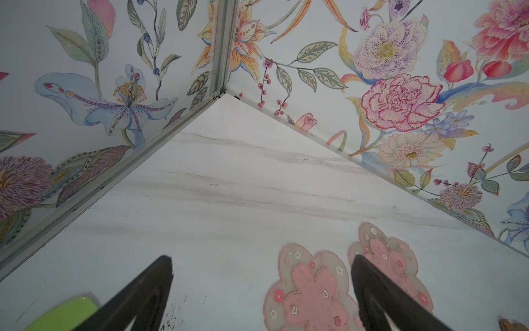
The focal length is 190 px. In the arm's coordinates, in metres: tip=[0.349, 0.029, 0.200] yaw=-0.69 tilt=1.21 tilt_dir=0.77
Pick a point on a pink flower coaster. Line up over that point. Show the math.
Pink flower coaster: at (309, 301)
Going straight down, the gripper lands at: (216, 311)
Error right in the picture ≈ 0.130 m
Error up in the picture ≈ 0.012 m
Picture right, in the arm's axes = (cos(yaw), sin(yaw)) = (cos(-0.69), sin(-0.69)) = (0.771, -0.637)
Picture up, in the arm's axes = (-sin(yaw), cos(yaw)) = (0.637, 0.771)
Move = error right × picture right + error up × picture up = 0.130 × (0.771, -0.637) + 0.012 × (0.637, 0.771) = (0.108, -0.074) m
Goal = tip + move = (0.349, 0.029) + (0.108, -0.074) = (0.457, -0.045) m
Distance to move = √(0.108² + (-0.074)²) = 0.131 m
Lined up before moving (within 0.02 m)? 0.131 ≥ 0.02, so no
